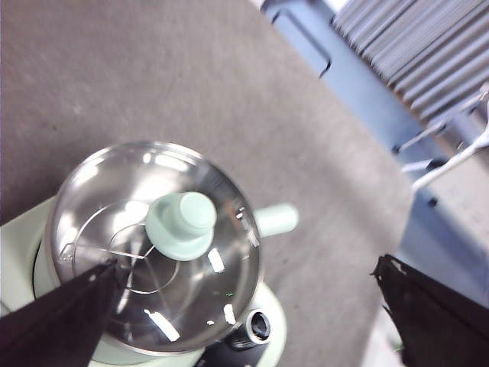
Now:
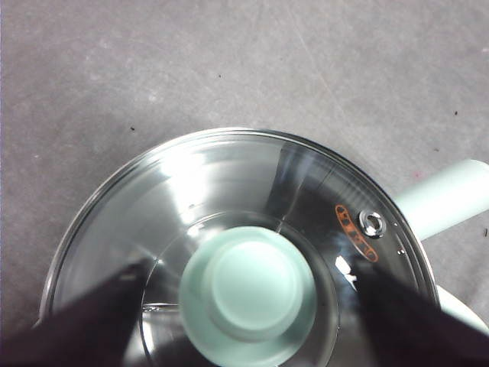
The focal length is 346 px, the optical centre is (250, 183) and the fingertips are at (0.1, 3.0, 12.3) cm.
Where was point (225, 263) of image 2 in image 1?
[186, 198]
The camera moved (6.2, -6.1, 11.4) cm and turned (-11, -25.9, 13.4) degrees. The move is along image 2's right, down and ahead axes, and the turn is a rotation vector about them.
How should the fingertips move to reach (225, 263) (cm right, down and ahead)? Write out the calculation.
In image 1: (186, 198)
Lens distortion: small
With the camera's turn undone = (186, 198) rotated by (11, 25.9, -13.4) degrees = (342, 126)
Disparity in y = 126 − 263 = -137 px
Pixels from centre = 126 − 183 = -57 px
Depth = (focal length × move down − pixels from centre × move ahead) ÷ disparity = (346 × (-6.1) − (-57) × 11.4) ÷ (-137) = (-2110.6 − (-649.8)) ÷ (-137) = -1460.8 ÷ (-137) = 10.7 cm
Right of the camera = (x − centre x) × depth ÷ focal length = (225 − 250) × 10.7 ÷ 346 = -0.8 cm
Down from the camera = (y − centre y) × depth ÷ focal length = (263 − 183) × 10.7 ÷ 346 = 2.5 cm
From the fingertips = (right, down, depth) − fingertips = (-0.8, 2.5, 10.7) − (0.1, 3.0, 12.3) = (-0.9, -0.5, -1.6) cm
Between the fingers? maybe
